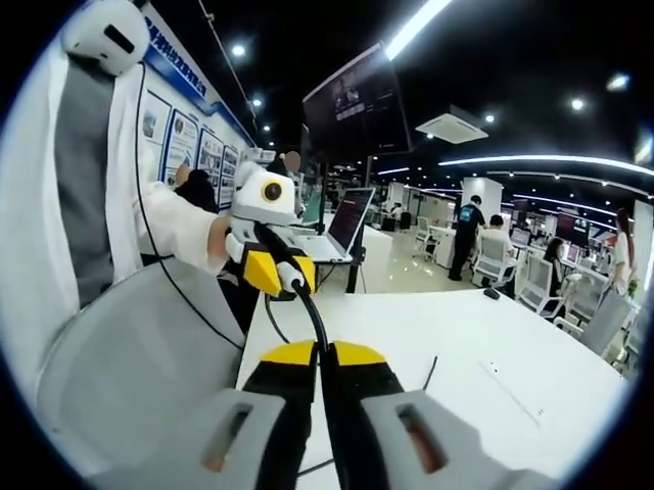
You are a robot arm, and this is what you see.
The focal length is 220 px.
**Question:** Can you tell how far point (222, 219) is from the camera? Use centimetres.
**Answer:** It's 28.5 centimetres away.

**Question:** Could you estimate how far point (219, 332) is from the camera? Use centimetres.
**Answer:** Approximately 37.7 centimetres.

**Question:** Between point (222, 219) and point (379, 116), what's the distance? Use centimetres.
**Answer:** About 54.5 centimetres, straight-line.

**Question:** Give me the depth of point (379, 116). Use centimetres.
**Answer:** Close to 55.5 centimetres.

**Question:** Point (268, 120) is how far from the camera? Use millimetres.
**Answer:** That's 4128 millimetres.

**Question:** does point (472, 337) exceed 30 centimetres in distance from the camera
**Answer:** Yes

